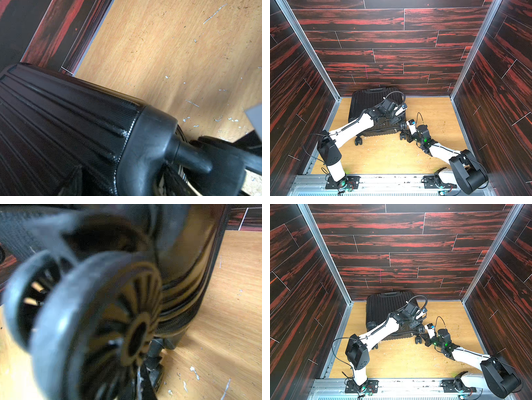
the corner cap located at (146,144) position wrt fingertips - Right: 0.8 inches, up: 1.1 inches and back: 0.1 inches
